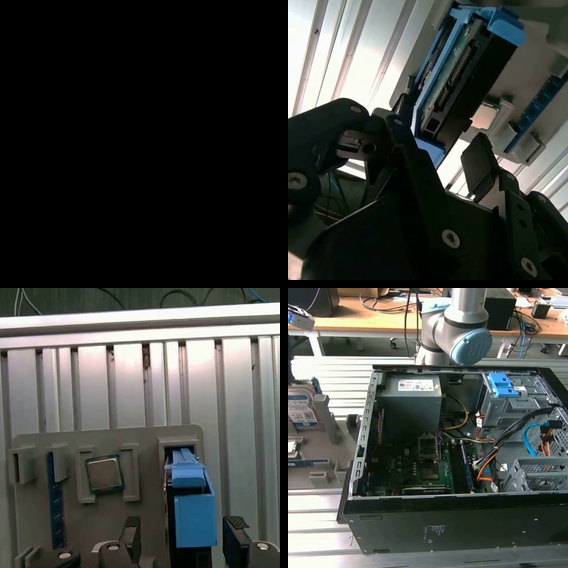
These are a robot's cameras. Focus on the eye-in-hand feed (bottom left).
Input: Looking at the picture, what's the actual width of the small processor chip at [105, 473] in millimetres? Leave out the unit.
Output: 36
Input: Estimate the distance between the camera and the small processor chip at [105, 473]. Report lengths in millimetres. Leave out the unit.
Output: 275
